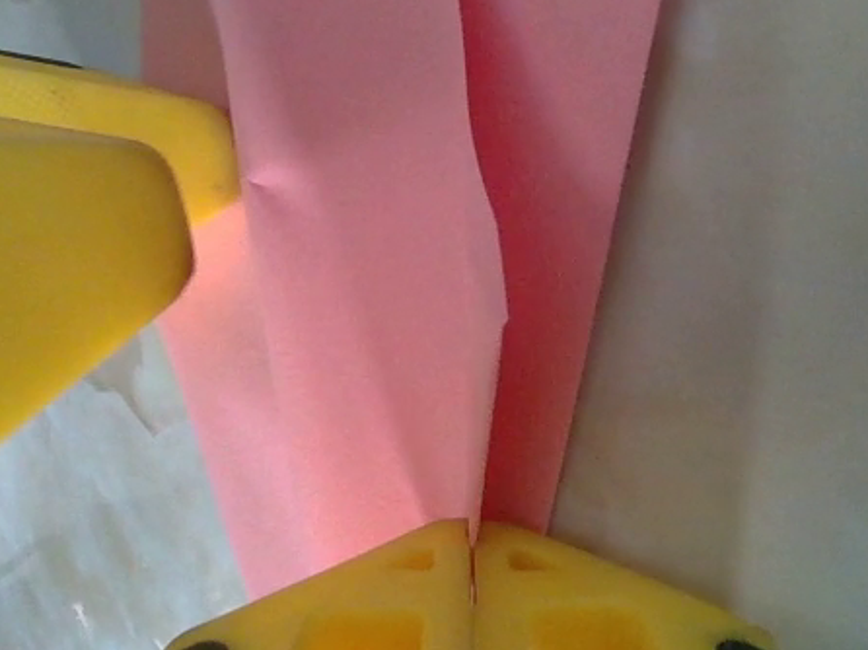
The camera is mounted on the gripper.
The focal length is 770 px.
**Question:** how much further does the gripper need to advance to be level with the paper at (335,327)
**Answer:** 2.2 cm.

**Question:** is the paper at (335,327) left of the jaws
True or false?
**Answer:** True.

